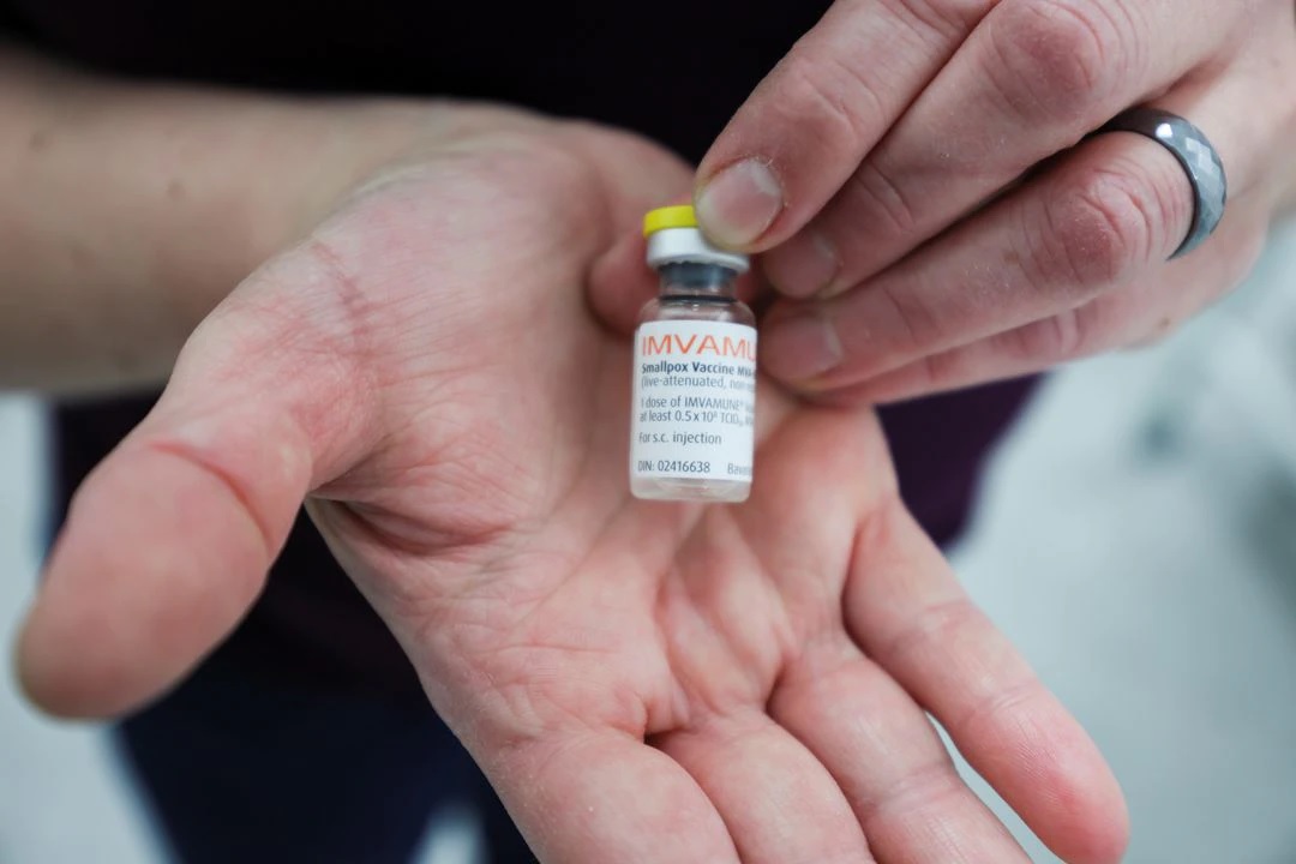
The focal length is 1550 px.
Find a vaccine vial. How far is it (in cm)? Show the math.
Location: (693, 370)
Edge pixels: (687, 207), (695, 499)
Size in pixels = √((695 − 687)² + (499 − 207)²) = 292 px
Real size ≈ 3.7 cm
Distance from the camera = focal length × real size ÷ size in pixels = 1550 × 3.7 ÷ 292 = 19.6 cm
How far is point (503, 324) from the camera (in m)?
0.197
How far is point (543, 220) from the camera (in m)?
0.207
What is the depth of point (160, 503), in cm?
15.0
